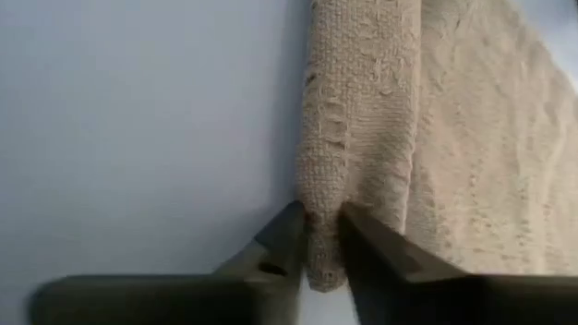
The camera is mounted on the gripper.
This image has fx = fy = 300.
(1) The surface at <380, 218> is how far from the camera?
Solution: 10.9 centimeters
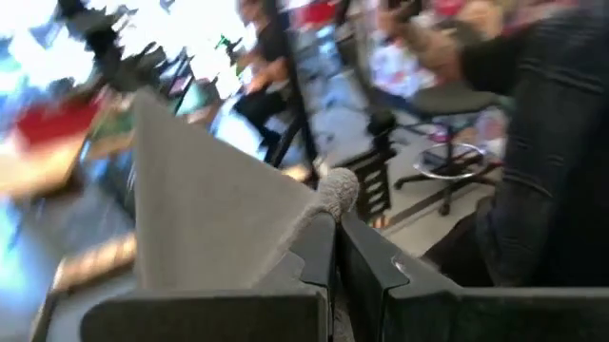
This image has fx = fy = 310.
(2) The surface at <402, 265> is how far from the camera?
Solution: 6.7 centimeters
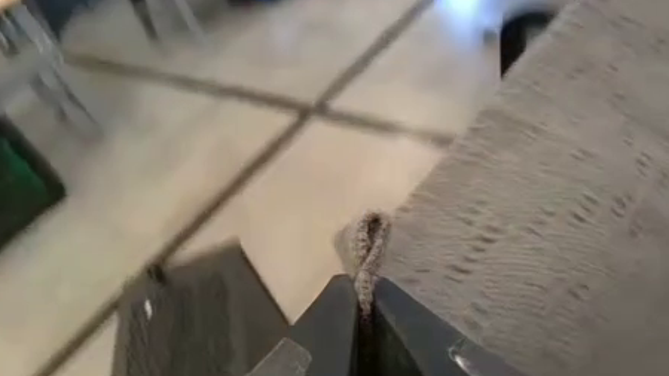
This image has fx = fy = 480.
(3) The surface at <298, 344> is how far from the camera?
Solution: 7.1 centimeters
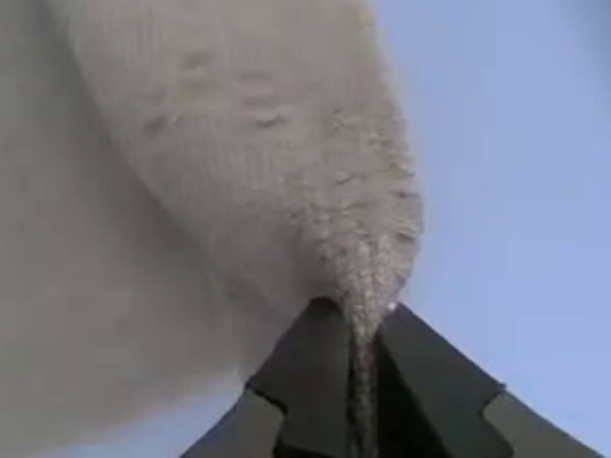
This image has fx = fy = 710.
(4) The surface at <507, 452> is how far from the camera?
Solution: 6.3 centimeters
